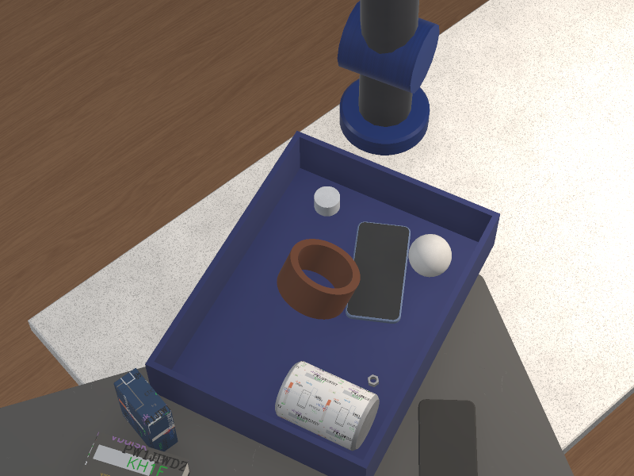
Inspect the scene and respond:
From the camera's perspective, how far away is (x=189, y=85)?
3.174 metres

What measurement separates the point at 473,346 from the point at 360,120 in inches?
14.59

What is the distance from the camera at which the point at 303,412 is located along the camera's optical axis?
5.262ft

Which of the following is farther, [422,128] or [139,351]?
[422,128]

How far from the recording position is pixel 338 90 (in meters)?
3.165

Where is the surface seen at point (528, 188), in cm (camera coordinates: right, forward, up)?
(29.4, 185.5, 6.9)

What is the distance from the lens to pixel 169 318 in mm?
1745

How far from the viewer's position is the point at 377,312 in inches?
68.33

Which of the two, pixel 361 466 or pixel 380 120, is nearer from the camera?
pixel 361 466

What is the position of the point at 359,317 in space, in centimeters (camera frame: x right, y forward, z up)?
(5.5, 173.3, -10.4)

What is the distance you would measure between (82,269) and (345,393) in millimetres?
1410

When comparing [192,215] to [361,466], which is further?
[192,215]

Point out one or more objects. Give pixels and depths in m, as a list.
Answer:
- box (146, 411): 1.573 m

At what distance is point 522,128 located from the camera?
75.26 inches

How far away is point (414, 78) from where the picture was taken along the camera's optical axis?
1756 millimetres

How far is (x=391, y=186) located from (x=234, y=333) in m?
0.292

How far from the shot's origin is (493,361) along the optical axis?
1.709 meters

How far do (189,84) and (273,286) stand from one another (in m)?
1.493
